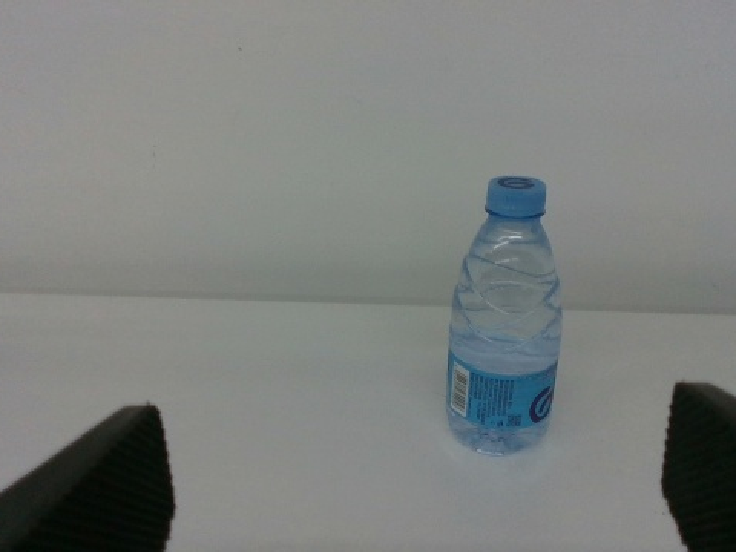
The spot at pixel (425,281) — depth?
A. 663 millimetres
B. 930 millimetres
C. 1305 millimetres
Answer:
A
The spot at pixel (339,448) — depth?
A. 1555 millimetres
B. 234 millimetres
C. 827 millimetres
D. 440 millimetres
Answer:
D
The spot at pixel (672,128) — depth?
A. 589 millimetres
B. 417 millimetres
Answer:
A
The spot at pixel (719,92) — depth?
A. 170 millimetres
B. 255 millimetres
C. 383 millimetres
D. 575 millimetres
Answer:
D
The spot at pixel (232,433) — depth?
A. 3983 millimetres
B. 933 millimetres
C. 451 millimetres
D. 1927 millimetres
Answer:
C
The spot at pixel (144,492) — depth?
A. 63 millimetres
B. 111 millimetres
Answer:
B
i need the depth for the spot at pixel (140,181)
A. 636 millimetres
B. 1351 millimetres
C. 2869 millimetres
Answer:
A
